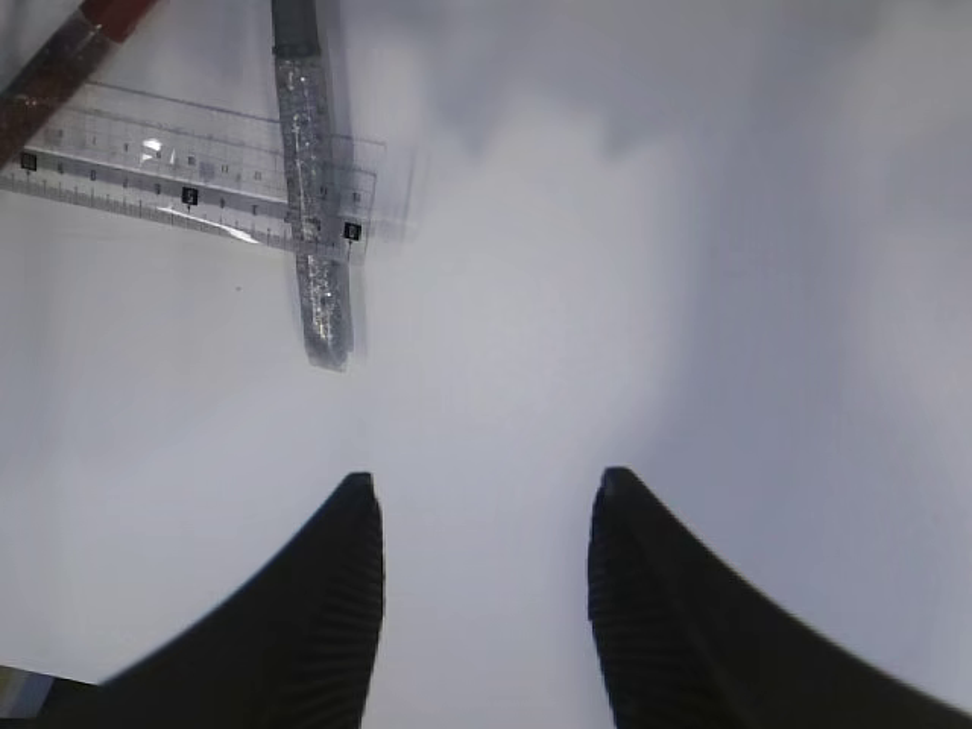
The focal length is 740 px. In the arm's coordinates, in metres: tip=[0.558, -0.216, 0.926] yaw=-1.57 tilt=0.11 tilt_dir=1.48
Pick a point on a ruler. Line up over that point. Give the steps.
Ruler: pixel (140, 155)
Going straight down, the gripper lands at: (519, 253)
Gap right in the picture ≈ -0.119 m
Gap up in the picture ≈ 0.027 m
Picture right, in the arm's axes = (cos(yaw), sin(yaw)) = (cos(-1.57), sin(-1.57)) = (0.001, -1.000)
Picture up, in the arm's axes = (-sin(yaw), cos(yaw)) = (1.000, 0.001)
Move = gap right × picture right + gap up × picture up = -0.119 × (0.001, -1.000) + 0.027 × (1.000, 0.001) = (0.027, 0.119) m
Goal = tip + move = (0.558, -0.216) + (0.027, 0.119) = (0.585, -0.097) m
Length of the move = √(0.027² + 0.119²) = 0.122 m
Already lined up (within 0.02 m)? 0.122 ≥ 0.02, so no
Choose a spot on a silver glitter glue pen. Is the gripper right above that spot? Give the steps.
Silver glitter glue pen: pixel (301, 94)
Going straight down, the gripper lands at: (519, 253)
Gap right in the picture ≈ -0.064 m
Gap up in the picture ≈ 0.048 m
Picture right, in the arm's axes = (cos(yaw), sin(yaw)) = (cos(-1.57), sin(-1.57)) = (0.001, -1.000)
Picture up, in the arm's axes = (-sin(yaw), cos(yaw)) = (1.000, 0.001)
Move = gap right × picture right + gap up × picture up = -0.064 × (0.001, -1.000) + 0.048 × (1.000, 0.001) = (0.048, 0.064) m
Goal = tip + move = (0.558, -0.216) + (0.048, 0.064) = (0.606, -0.152) m
Length of the move = √(0.048² + 0.064²) = 0.080 m
Lined up (within 0.02 m)? 0.080 ≥ 0.02, so no
